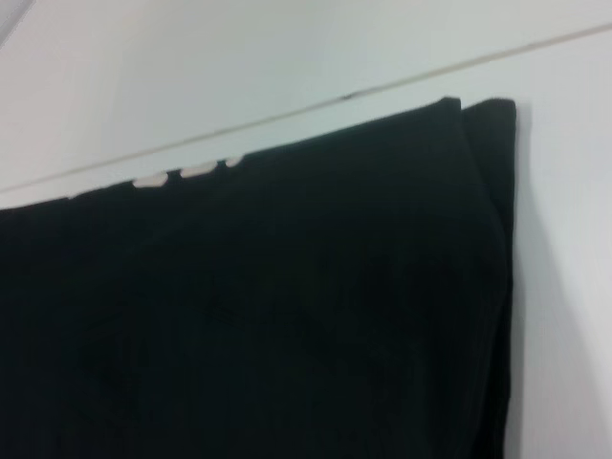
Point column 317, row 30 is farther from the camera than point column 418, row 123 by 13.1 centimeters.
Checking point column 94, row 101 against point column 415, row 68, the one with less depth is point column 415, row 68.
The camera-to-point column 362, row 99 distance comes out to 39.1 centimeters.
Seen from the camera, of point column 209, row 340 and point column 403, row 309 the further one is point column 209, row 340.
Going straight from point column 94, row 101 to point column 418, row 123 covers 41.1 centimeters.
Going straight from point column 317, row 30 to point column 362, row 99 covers 11.9 centimeters.
